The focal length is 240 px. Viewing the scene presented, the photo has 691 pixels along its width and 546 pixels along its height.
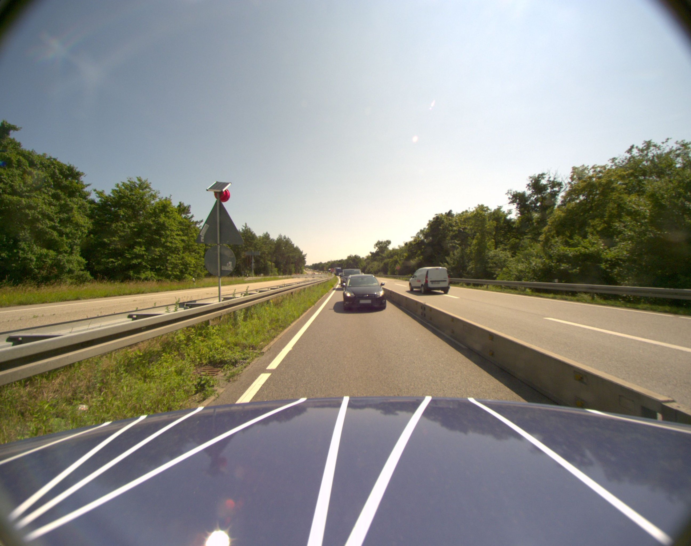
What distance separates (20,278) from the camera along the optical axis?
53.1 feet

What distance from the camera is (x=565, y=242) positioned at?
15.8m

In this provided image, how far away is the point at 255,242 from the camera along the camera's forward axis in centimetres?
6888

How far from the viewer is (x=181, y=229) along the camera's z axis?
3010cm

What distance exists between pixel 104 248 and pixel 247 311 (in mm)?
26834

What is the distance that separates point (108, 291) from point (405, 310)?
18.9m

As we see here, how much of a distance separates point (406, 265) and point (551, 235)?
4257cm

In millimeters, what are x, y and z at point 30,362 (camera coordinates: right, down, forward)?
(-3187, 868, 2442)

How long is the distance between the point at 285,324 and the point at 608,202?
2335 cm

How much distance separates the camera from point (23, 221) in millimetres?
16357

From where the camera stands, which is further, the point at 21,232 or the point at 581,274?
the point at 21,232

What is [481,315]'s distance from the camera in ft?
29.0

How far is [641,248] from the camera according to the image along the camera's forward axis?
33.0 feet

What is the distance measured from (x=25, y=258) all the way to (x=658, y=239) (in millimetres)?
31753

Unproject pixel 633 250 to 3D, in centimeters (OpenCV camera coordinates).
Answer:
(1228, -108, 1040)

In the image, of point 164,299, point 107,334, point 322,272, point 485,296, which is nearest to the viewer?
point 107,334

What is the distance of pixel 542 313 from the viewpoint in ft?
29.4

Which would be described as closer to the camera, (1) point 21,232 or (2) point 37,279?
(1) point 21,232

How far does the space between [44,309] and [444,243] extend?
40.9m

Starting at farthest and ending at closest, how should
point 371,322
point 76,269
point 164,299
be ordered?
point 76,269 > point 164,299 > point 371,322

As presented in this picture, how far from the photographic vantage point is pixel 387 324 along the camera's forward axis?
7.77 m

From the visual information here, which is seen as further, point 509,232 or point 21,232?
point 509,232

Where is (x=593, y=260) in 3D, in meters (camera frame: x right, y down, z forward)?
(13.61, -0.82, 13.39)
